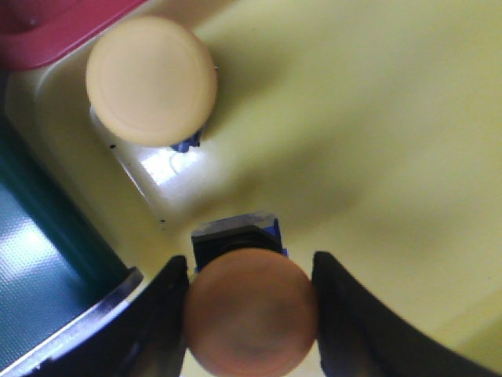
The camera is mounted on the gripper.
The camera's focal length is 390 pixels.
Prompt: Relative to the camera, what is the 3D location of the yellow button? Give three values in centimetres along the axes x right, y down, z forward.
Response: [-3.0, -3.0, 11.8]

